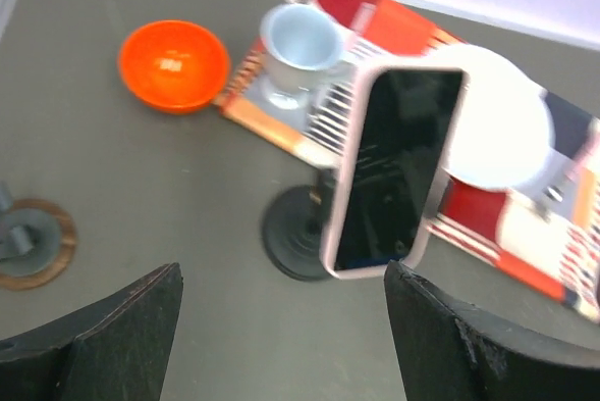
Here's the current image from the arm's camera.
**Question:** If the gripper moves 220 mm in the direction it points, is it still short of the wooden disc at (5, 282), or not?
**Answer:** no

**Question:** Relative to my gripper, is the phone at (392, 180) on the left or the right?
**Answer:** Pretty sure it's right.

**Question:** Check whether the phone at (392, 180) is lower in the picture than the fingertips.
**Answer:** No.

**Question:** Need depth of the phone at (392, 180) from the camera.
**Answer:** Around 254 mm.

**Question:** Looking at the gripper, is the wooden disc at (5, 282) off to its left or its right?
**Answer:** For the wooden disc at (5, 282), it's left.

